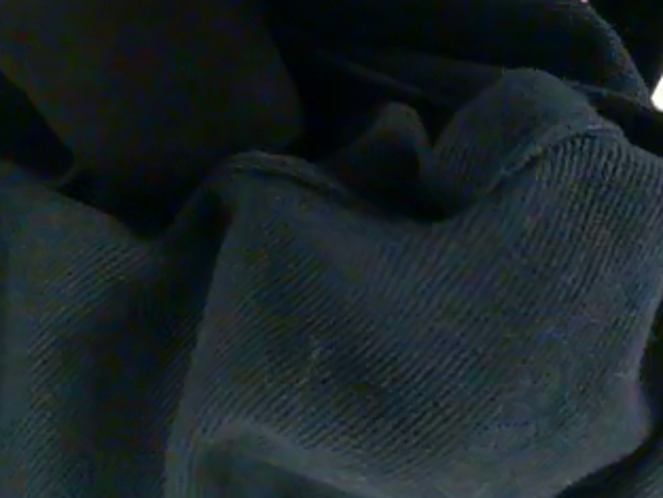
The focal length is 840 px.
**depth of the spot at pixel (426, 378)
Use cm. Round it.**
Around 6 centimeters.

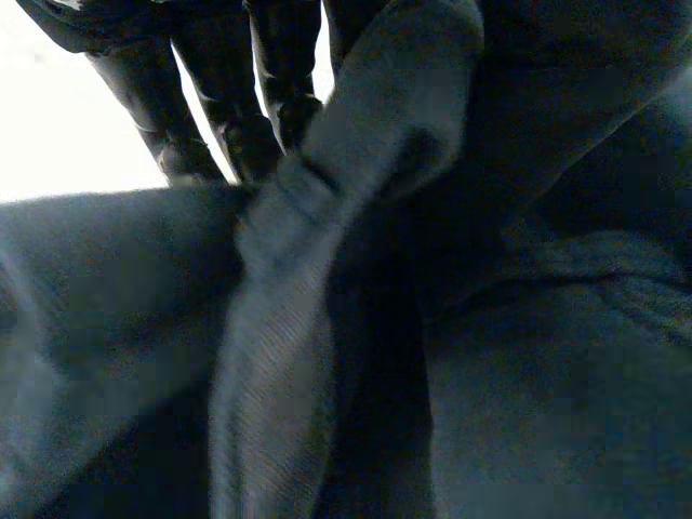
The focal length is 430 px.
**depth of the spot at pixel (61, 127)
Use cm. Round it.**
Around 46 centimeters.

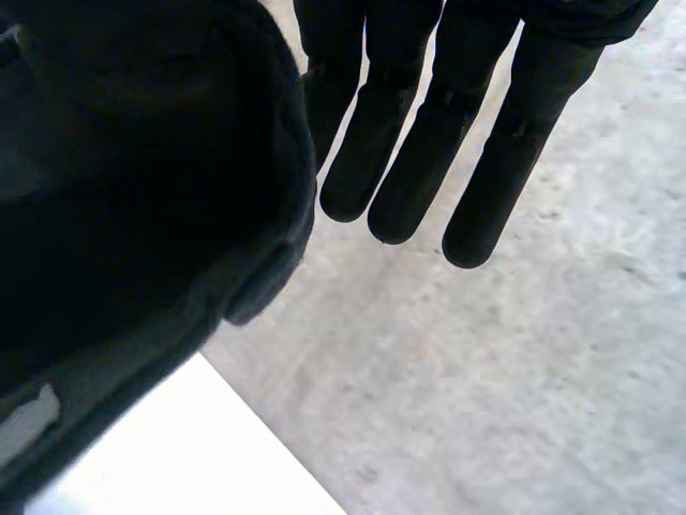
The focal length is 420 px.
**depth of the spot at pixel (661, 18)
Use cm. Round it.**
Around 63 centimeters.

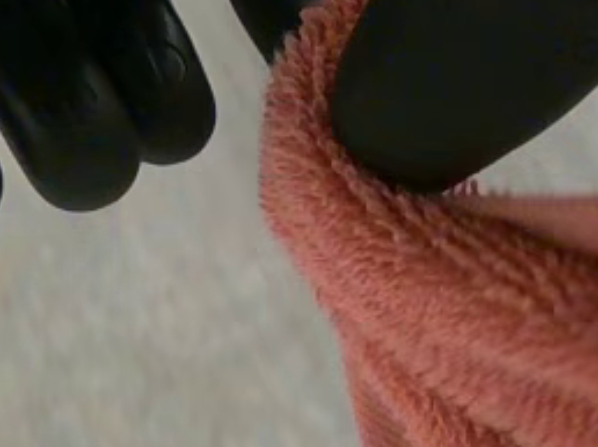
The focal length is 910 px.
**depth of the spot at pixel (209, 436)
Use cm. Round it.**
Around 69 centimeters.

